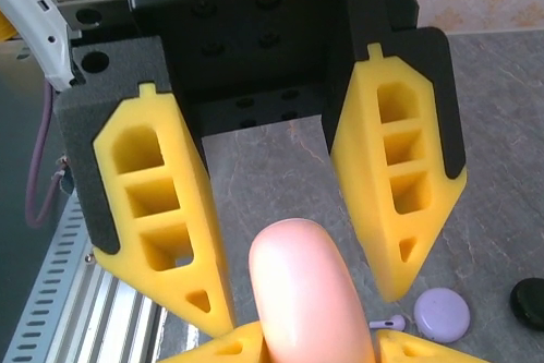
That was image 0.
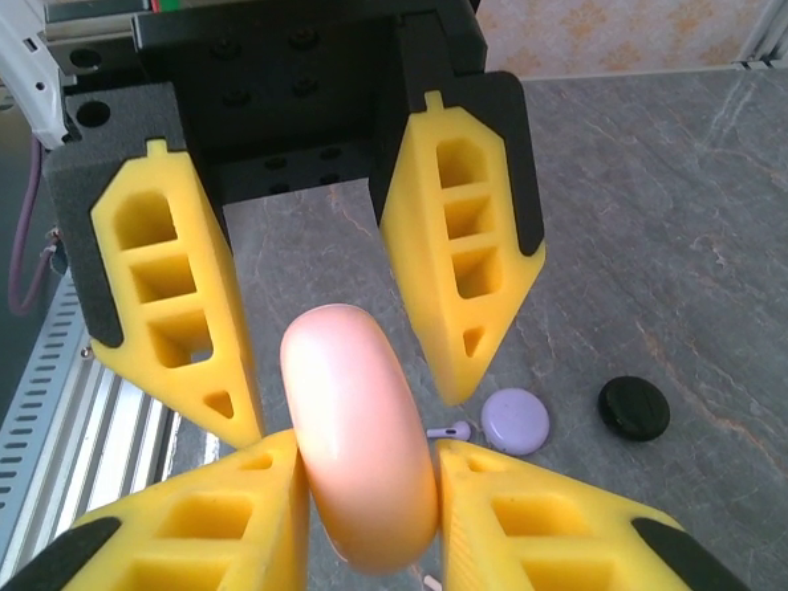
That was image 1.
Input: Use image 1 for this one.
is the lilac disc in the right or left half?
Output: Right.
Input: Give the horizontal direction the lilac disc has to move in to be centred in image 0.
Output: Left.
